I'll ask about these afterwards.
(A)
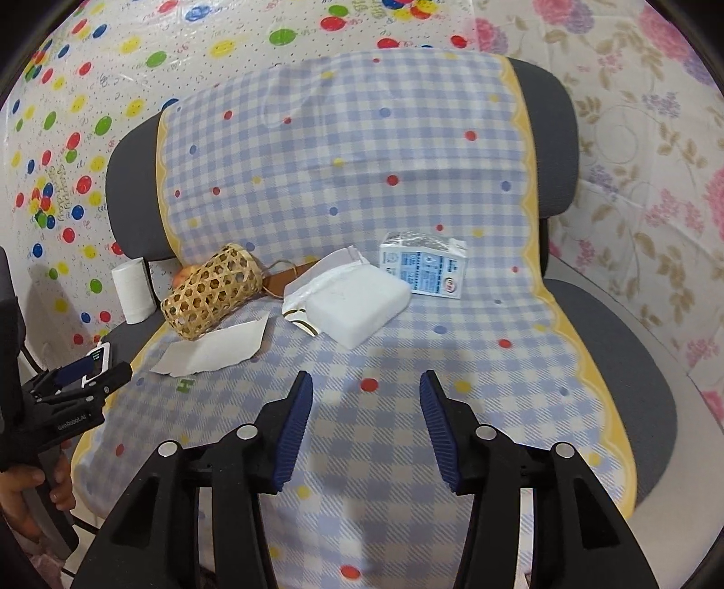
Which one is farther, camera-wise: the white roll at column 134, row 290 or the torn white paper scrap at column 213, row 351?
the white roll

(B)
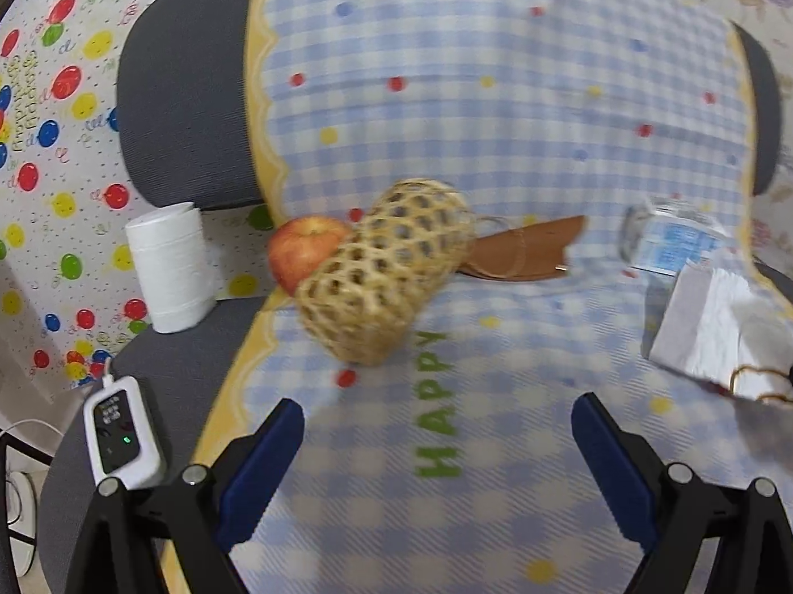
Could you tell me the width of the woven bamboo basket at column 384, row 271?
7 centimetres

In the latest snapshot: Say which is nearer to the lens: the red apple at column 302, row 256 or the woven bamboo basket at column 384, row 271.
the woven bamboo basket

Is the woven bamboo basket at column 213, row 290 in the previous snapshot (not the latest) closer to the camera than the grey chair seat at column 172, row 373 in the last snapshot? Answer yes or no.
no

